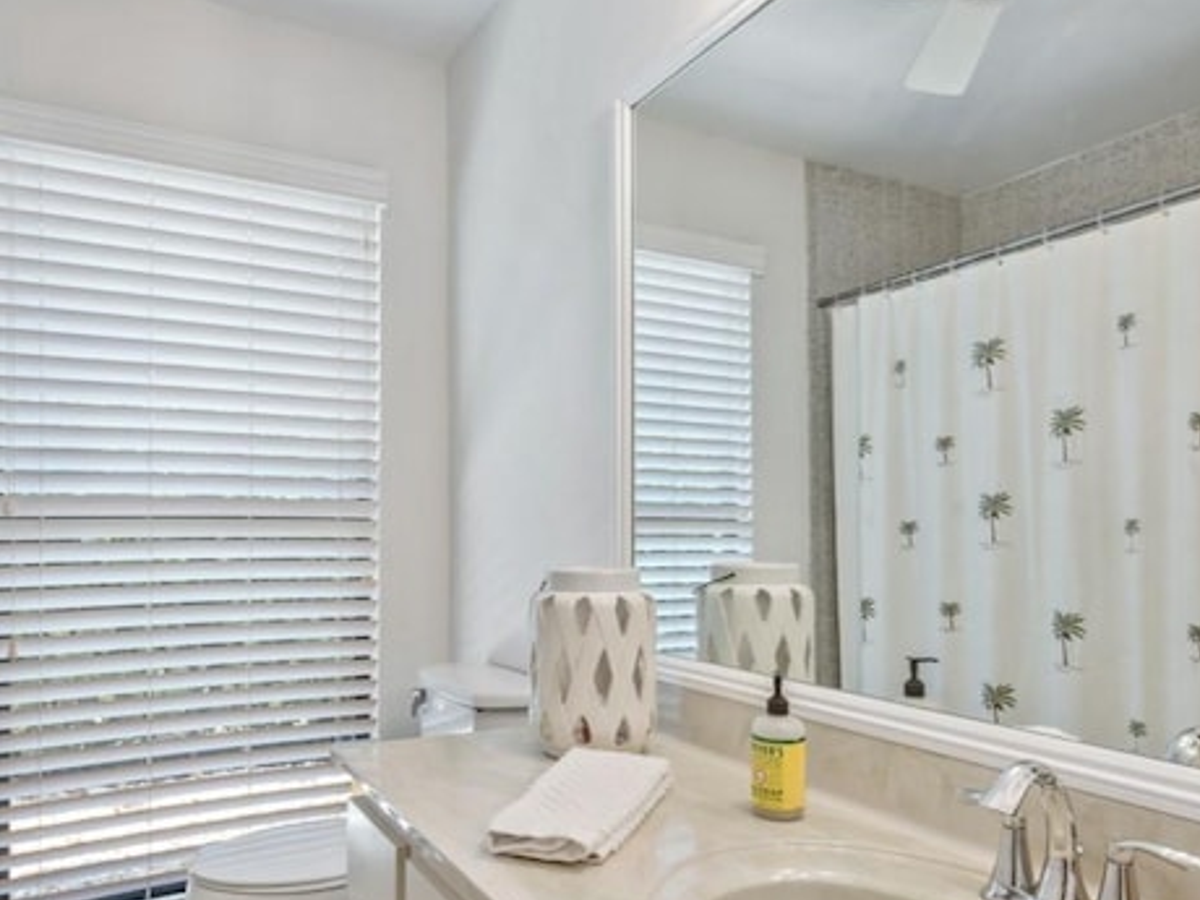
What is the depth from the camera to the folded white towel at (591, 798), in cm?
95.7
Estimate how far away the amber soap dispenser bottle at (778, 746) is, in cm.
101.1
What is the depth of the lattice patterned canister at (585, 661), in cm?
125.6
